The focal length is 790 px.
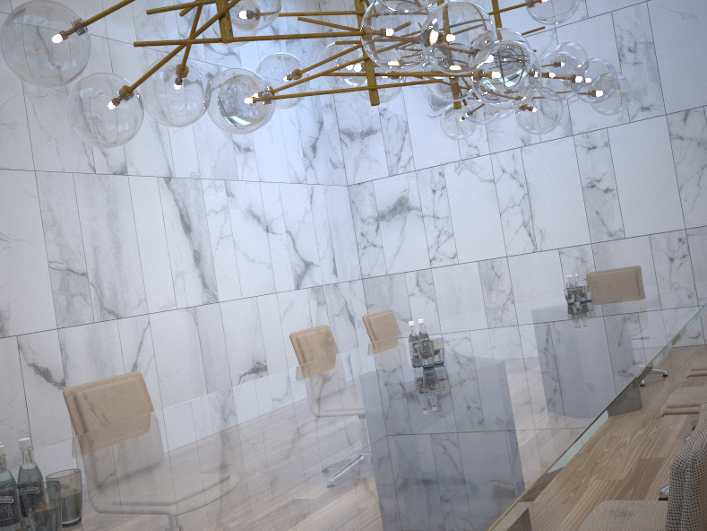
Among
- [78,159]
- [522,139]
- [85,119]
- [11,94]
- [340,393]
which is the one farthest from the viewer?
[522,139]

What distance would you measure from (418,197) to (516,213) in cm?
128

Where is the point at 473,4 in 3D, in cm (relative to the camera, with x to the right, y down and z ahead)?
(45, -99, 300)

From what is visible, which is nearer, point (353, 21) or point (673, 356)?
point (673, 356)

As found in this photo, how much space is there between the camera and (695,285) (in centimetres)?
598

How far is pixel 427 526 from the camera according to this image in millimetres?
1423

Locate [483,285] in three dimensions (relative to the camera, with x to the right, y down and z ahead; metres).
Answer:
(1.58, 0.24, 9.72)

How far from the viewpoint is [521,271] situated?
9.47 metres

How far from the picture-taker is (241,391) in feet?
12.5

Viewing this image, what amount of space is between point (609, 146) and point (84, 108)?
284 inches

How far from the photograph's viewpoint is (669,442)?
4.89 metres

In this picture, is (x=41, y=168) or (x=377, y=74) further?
(x=41, y=168)

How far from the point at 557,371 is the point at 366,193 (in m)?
7.63

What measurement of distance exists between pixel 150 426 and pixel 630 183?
7042 mm

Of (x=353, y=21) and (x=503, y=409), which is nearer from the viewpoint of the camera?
(x=503, y=409)

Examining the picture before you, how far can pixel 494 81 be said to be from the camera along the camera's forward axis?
124 inches

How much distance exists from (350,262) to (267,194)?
1863 millimetres

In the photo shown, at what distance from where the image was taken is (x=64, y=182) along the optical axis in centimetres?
643

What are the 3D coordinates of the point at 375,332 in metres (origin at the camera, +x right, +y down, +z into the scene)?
(0.17, 0.51, 6.06)

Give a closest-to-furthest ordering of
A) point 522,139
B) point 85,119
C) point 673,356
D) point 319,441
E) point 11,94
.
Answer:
point 319,441 < point 85,119 < point 11,94 < point 673,356 < point 522,139

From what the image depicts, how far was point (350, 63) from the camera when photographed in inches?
141

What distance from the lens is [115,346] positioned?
6.65 metres

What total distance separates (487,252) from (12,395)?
19.0 feet
